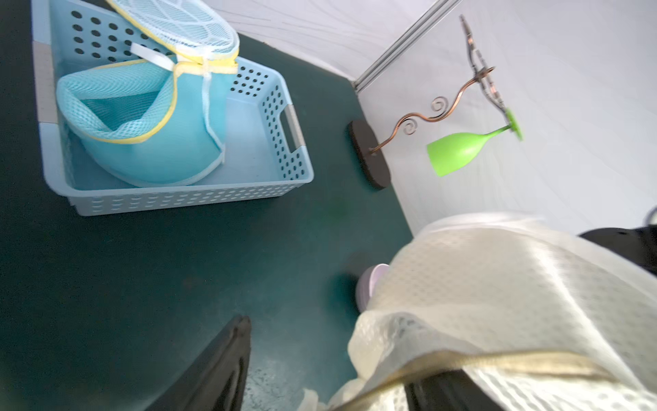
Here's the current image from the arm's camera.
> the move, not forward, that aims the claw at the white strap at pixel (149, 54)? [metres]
left 0.194 meters / up 0.106 meters
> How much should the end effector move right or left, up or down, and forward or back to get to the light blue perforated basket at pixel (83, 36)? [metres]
left 0.278 meters / up 0.125 meters / forward 0.254 meters
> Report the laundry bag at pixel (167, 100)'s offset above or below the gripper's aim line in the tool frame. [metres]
up 0.064 meters
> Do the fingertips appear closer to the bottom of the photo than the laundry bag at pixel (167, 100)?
yes
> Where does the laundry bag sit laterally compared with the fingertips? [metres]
left 0.174 meters
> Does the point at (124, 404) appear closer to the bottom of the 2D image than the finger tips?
yes
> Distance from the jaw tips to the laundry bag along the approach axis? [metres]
about 0.212 meters
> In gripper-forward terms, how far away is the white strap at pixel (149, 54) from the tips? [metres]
about 0.234 meters
